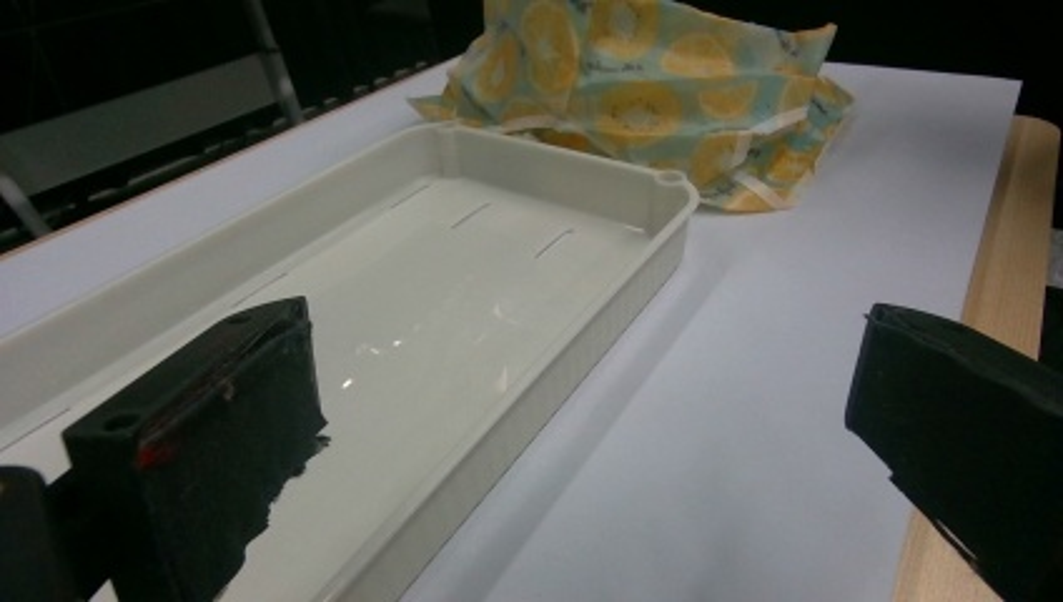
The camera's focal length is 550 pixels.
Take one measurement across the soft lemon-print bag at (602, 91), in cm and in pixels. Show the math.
Actual size ≈ 27.0 cm
Opposite edges: (452, 69), (836, 126)
Size in pixels = √((836 - 452)² + (126 - 69)²) = 388 px
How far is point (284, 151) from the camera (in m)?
0.449
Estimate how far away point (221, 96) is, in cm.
165.0
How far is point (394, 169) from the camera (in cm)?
36.3
